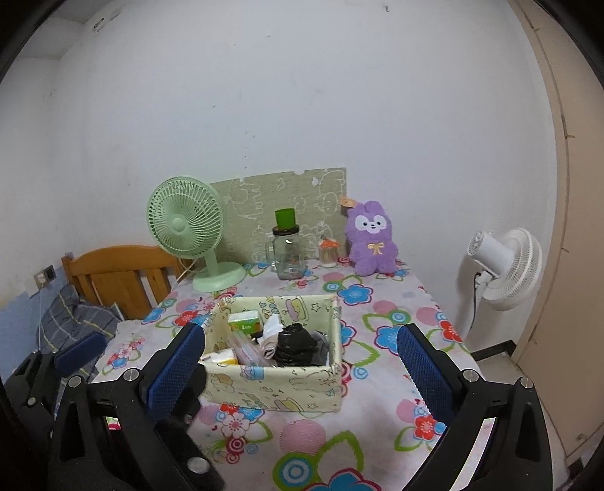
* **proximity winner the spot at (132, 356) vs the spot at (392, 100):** The spot at (132, 356)
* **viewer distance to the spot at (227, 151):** 25.4 in
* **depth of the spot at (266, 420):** 10.0 in
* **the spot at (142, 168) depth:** 26.1 in
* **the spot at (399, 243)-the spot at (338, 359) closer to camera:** The spot at (338, 359)
